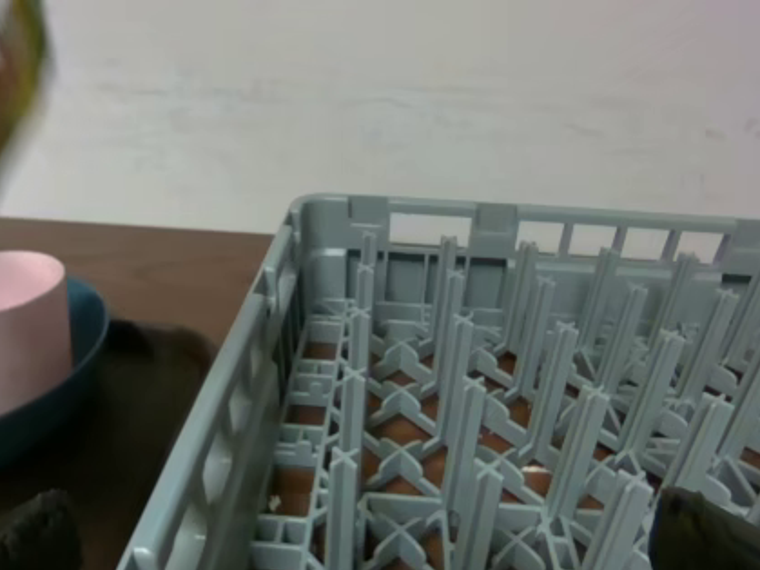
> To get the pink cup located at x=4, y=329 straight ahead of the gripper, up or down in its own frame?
Down
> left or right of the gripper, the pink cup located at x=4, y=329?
Left
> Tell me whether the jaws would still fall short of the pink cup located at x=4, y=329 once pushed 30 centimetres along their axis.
No
